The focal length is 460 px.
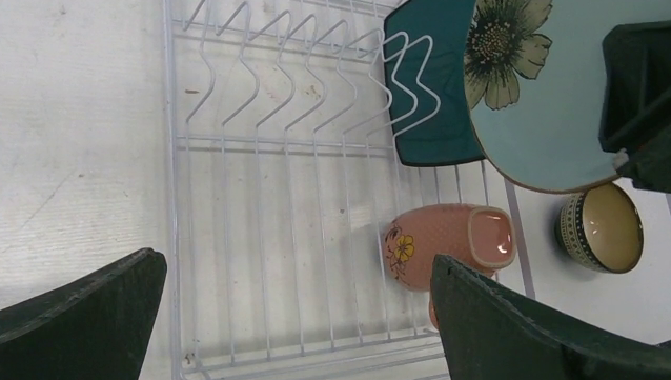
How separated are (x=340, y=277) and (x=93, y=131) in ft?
0.851

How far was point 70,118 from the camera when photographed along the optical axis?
0.366 metres

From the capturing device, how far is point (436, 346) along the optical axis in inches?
18.96

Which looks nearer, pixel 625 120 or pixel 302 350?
pixel 625 120

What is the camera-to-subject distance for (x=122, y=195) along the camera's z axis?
0.372 m

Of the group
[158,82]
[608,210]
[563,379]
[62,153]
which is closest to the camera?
[563,379]

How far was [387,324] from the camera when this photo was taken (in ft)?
1.494

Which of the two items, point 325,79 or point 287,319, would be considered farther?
point 325,79

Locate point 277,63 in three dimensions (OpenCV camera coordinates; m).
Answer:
(-0.060, -0.128, 0.465)

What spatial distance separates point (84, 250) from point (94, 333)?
0.951ft

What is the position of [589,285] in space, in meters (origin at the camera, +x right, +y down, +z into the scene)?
(0.333, 0.126, 0.606)

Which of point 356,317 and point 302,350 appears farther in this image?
point 356,317

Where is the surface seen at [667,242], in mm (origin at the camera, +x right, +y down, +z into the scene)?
(500, 80, 704)

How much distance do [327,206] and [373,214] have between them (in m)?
0.054

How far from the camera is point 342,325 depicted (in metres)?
0.436

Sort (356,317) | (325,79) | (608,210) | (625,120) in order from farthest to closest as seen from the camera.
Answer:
(608,210) > (325,79) > (356,317) > (625,120)

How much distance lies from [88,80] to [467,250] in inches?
13.54

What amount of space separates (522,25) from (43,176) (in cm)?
37.3

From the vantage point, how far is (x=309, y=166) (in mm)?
458

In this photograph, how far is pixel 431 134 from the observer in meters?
0.452

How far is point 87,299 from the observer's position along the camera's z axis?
0.317 feet

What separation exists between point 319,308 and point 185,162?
184mm

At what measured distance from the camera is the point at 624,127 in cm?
20.9
